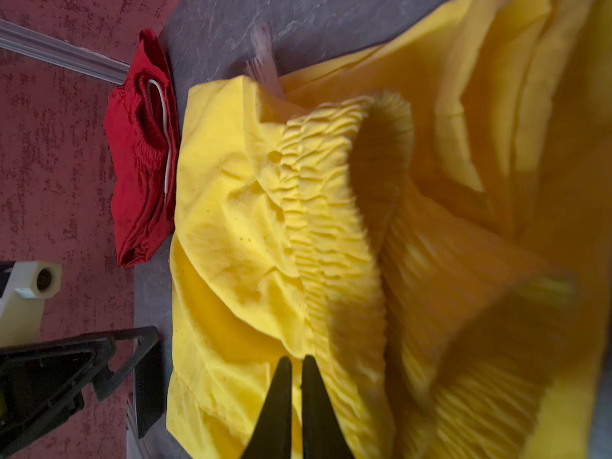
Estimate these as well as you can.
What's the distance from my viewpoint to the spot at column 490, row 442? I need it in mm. 91 millimetres
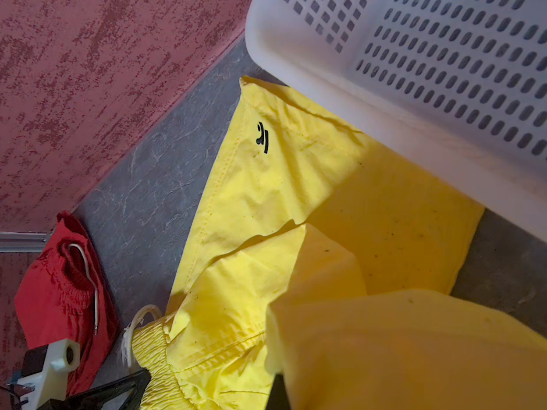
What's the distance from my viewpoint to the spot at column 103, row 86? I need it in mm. 449 millimetres
